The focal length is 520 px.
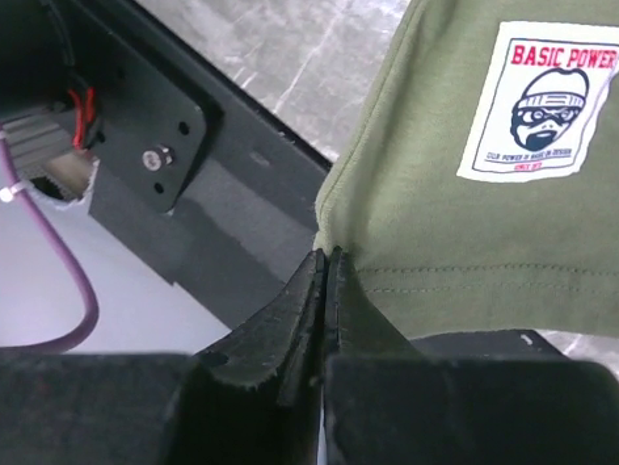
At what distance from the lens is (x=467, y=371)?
0.108 feet

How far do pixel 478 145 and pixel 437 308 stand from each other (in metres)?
0.058

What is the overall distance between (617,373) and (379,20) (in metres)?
0.162

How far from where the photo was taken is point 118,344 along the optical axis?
1.174 feet

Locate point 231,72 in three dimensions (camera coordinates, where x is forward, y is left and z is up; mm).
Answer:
(220, 33, 68)

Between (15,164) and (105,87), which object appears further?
(15,164)

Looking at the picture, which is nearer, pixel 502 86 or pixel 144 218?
pixel 502 86

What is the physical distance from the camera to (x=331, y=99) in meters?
0.202

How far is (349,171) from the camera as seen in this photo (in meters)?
0.150

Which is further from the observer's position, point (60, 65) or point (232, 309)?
point (232, 309)

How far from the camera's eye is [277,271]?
253 mm

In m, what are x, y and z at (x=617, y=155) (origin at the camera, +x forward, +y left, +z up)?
(0.154, -0.097, 0.024)

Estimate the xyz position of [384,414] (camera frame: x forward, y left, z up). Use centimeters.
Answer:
(3.2, -0.5, -1.1)

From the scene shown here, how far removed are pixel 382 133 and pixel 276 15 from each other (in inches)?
3.02

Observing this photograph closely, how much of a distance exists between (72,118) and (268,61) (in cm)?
11.6

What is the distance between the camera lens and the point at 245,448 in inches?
2.11

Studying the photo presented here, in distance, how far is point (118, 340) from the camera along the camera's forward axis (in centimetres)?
35.6

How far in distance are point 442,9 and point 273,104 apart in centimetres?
9.0

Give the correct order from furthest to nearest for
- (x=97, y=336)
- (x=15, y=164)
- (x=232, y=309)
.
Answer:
(x=97, y=336), (x=15, y=164), (x=232, y=309)

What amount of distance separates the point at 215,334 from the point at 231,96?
0.141 metres

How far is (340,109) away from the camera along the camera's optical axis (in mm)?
202

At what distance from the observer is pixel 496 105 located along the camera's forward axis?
0.151 meters

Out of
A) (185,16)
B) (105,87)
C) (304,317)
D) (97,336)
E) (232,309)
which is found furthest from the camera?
(97,336)
